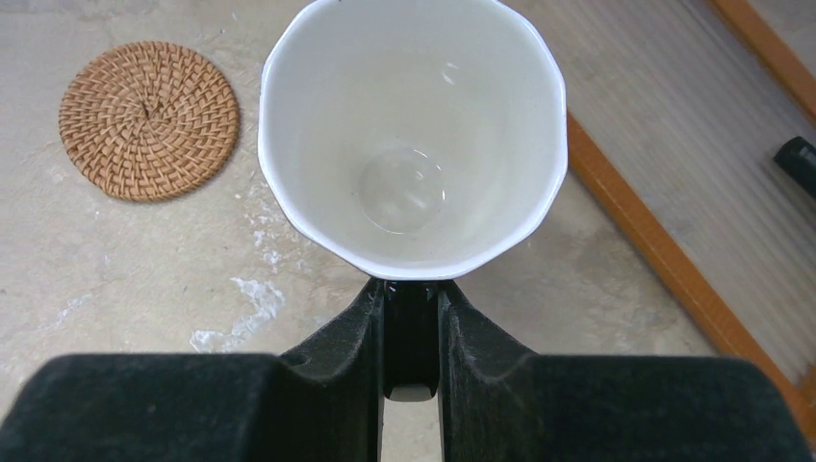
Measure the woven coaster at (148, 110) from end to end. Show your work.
Actual size ~ 9.7 cm
Edges: (85, 176), (213, 65)
Size in the image = sqrt((213 - 85)**2 + (176 - 65)**2) = 169 px
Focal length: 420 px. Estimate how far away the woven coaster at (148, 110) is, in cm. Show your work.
Depth = focal length * actual size / size in the image = 420 * 9.7 / 169 = 24.1 cm
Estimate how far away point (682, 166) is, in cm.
28.5
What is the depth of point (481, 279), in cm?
25.6
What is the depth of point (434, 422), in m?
0.239
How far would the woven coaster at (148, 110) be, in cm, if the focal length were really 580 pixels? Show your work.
Depth = focal length * actual size / size in the image = 580 * 9.7 / 169 = 33.3 cm
